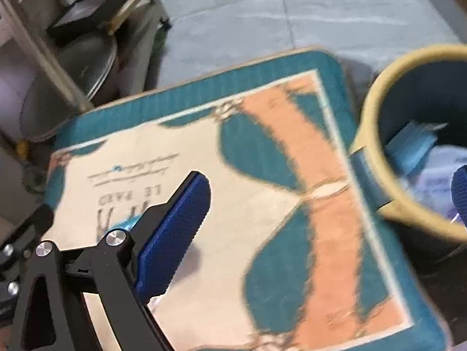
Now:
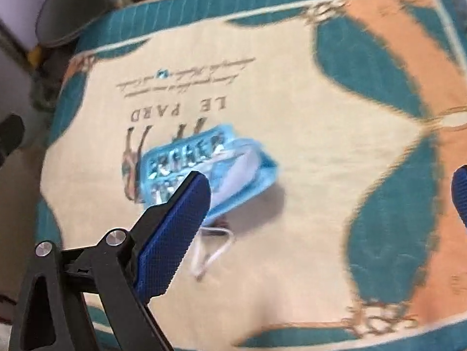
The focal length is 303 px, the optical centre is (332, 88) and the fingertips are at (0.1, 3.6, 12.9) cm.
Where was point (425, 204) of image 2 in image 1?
[301, 259]
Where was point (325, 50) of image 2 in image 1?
[227, 143]
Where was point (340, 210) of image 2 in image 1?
[238, 264]
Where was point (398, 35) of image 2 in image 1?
[282, 123]
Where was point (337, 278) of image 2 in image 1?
[239, 313]
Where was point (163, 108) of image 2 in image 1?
[120, 194]
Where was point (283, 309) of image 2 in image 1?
[204, 335]
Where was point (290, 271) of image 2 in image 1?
[207, 308]
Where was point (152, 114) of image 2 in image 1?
[113, 199]
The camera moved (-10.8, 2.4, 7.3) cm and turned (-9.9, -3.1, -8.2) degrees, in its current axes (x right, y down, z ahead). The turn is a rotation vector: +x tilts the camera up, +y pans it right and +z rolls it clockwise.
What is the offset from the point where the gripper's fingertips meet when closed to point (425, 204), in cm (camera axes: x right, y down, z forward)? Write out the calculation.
In image 1: (301, 259)
Lens distortion: too large to triangulate
Depth by eye: about 21.4 cm
Right of the camera: about 7.1 cm
Down from the camera: about 9.0 cm
From the fingertips = (right, down, depth) - fingertips = (7.1, 9.0, 21.4) - (0.1, 3.6, 12.9) = (7.0, 5.4, 8.5) cm
Between the fingers? no
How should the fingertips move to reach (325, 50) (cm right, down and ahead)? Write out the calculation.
In image 1: (227, 143)
Lens distortion: too large to triangulate
Depth by eye: about 29.4 cm
Right of the camera = (x - centre x) * depth / focal length = (325 - 332) * 29.4 / 303 = -0.7 cm
Down from the camera = (y - centre y) * depth / focal length = (50 - 88) * 29.4 / 303 = -3.7 cm
From the fingertips = (right, down, depth) - fingertips = (-0.7, -3.7, 29.4) - (0.1, 3.6, 12.9) = (-0.8, -7.3, 16.5) cm
Between the fingers? no
